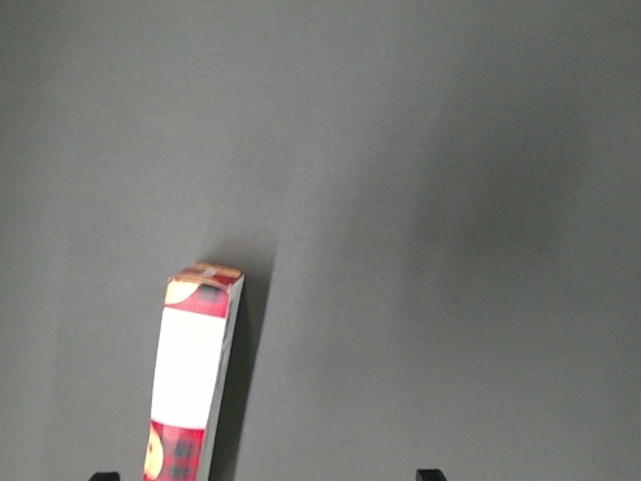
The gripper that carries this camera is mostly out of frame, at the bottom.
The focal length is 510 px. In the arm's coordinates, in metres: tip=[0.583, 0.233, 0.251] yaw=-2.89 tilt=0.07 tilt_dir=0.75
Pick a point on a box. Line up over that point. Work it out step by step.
Box: at (203, 295)
Where the gripper would land: (302, 314)
Error right in the picture ≈ -0.056 m
Error up in the picture ≈ 0.031 m
Picture right, in the arm's axes = (cos(yaw), sin(yaw)) = (cos(-2.89), sin(-2.89)) = (-0.969, -0.249)
Picture up, in the arm's axes = (-sin(yaw), cos(yaw)) = (0.249, -0.969)
Move = error right × picture right + error up × picture up = -0.056 × (-0.969, -0.249) + 0.031 × (0.249, -0.969) = (0.062, -0.016) m
Goal = tip + move = (0.583, 0.233) + (0.062, -0.016) = (0.645, 0.217) m
Length of the move = √(0.062² + (-0.016)²) = 0.064 m
Lined up to begin with (within 0.02 m)? 0.064 ≥ 0.02, so no
